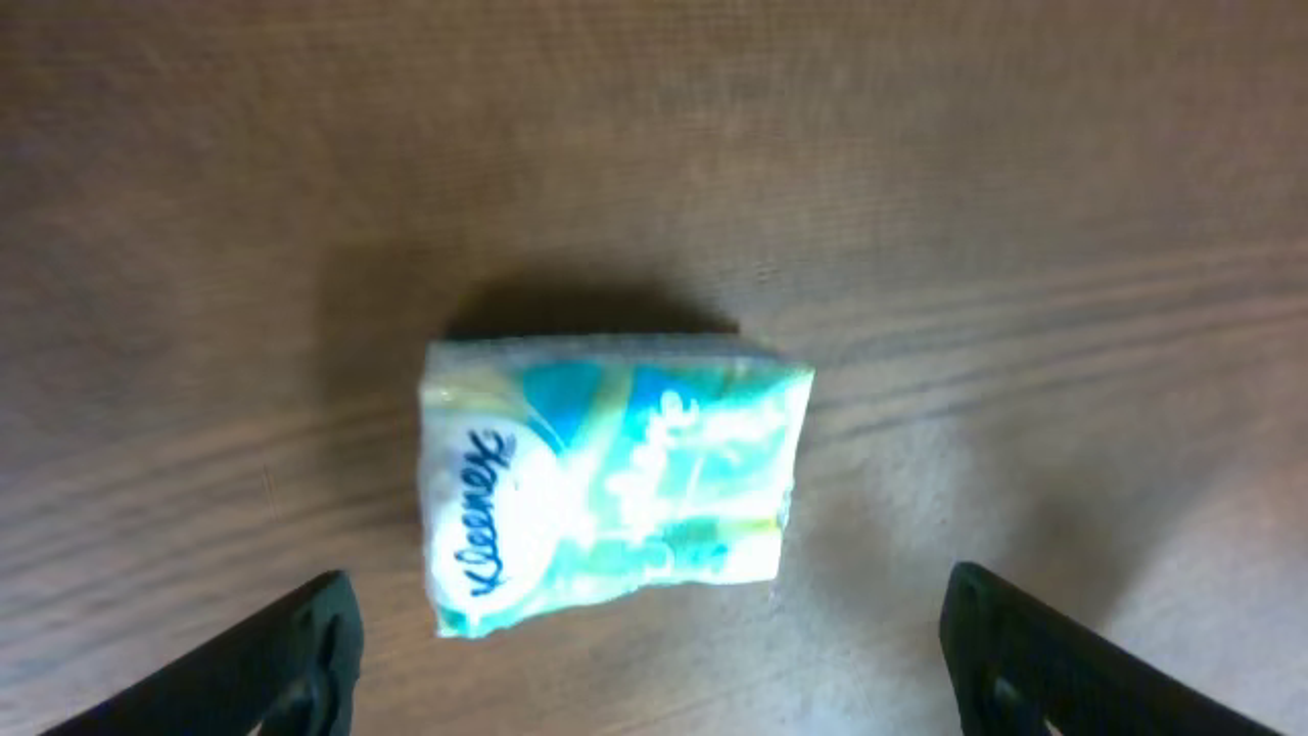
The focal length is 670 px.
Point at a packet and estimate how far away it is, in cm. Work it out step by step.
Pixel: (605, 471)
Edges: (422, 489), (791, 481)
Size in pixels = √((791 - 422)² + (489 - 481)²) = 369 px
True size ≈ 7.5 cm
Depth = focal length × true size / size in pixels = 670 × 7.5 / 369 = 13.6 cm
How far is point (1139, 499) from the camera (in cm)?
22.5
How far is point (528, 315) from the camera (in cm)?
14.5
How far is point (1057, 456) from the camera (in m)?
0.208
